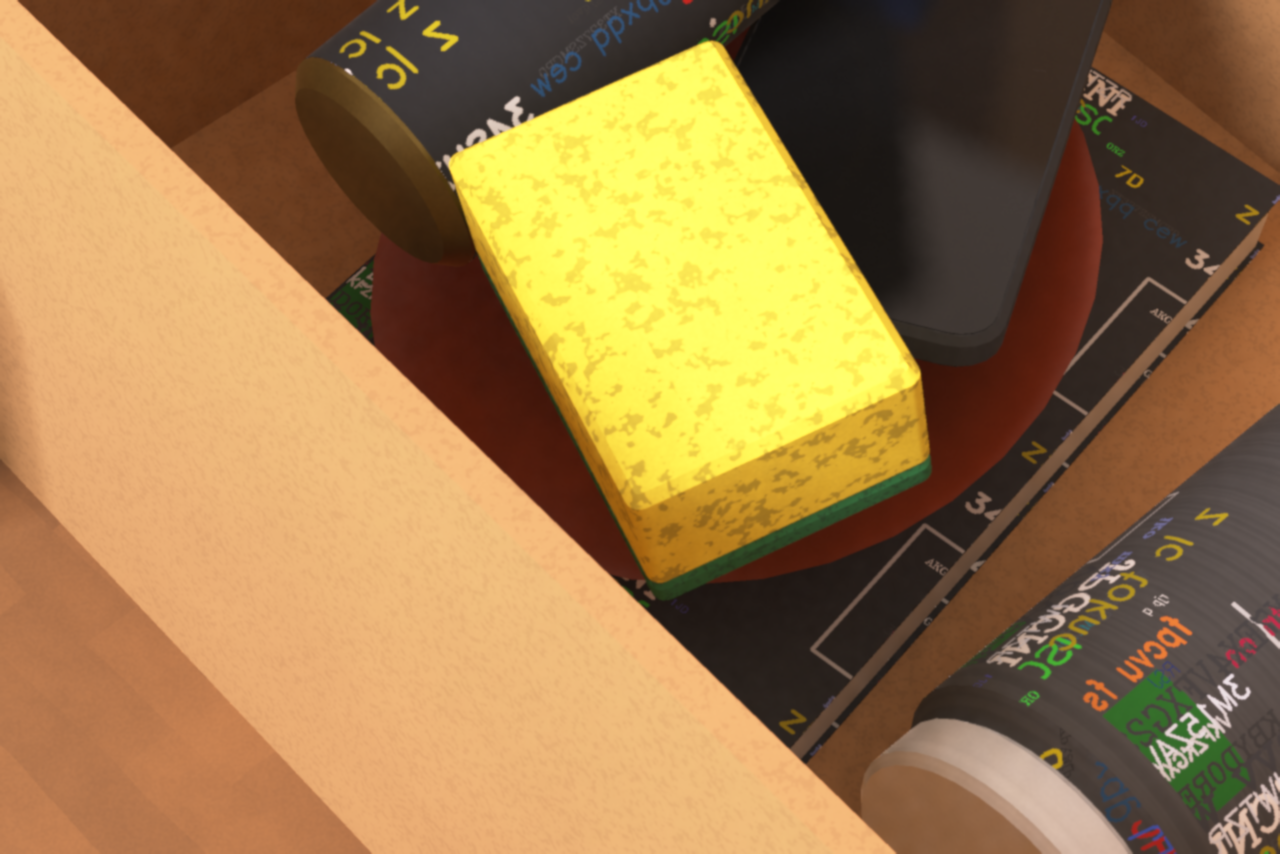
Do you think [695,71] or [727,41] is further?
[727,41]

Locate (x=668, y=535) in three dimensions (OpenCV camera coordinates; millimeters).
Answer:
(5, 20, 557)

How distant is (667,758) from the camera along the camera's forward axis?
1.667 feet

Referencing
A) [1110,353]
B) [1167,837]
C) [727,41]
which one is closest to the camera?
[1167,837]

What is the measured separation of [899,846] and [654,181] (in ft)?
0.49

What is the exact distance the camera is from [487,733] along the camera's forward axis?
56.5 cm

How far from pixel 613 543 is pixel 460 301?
7.7 centimetres

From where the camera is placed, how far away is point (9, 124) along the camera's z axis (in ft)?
1.90

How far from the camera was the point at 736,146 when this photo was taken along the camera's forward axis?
582 mm

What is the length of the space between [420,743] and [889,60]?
186 millimetres

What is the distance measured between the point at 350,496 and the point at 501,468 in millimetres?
123

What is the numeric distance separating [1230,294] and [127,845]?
0.30m

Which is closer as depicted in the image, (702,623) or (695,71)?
(695,71)

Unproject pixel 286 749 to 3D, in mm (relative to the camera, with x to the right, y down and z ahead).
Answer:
(-76, 69, 664)

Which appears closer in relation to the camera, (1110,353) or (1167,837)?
(1167,837)

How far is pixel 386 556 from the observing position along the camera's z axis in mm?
554

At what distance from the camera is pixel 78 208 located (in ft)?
1.89

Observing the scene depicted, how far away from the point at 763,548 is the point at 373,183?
121mm

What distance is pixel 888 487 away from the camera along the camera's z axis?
0.58 meters

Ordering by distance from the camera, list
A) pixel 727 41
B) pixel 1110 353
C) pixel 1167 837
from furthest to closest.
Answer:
1. pixel 1110 353
2. pixel 727 41
3. pixel 1167 837

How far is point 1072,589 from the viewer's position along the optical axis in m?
0.63

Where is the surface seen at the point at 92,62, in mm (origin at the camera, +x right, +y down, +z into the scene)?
(-125, -83, 708)

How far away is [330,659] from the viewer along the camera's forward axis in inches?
23.98
